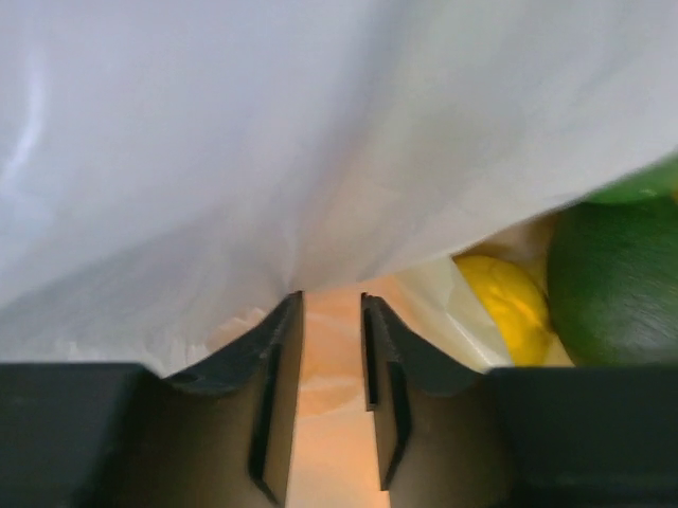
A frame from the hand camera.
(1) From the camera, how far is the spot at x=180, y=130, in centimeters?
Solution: 16.7 centimeters from the camera.
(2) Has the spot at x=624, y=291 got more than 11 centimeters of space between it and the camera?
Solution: Yes
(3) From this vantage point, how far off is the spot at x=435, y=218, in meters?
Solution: Depth: 0.180 meters.
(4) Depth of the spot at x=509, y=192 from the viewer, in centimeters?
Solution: It's roughly 17.7 centimeters from the lens.
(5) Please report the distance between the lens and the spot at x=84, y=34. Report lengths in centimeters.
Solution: 14.9 centimeters.
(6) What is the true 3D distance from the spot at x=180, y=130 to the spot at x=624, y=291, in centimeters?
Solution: approx 18.6 centimeters
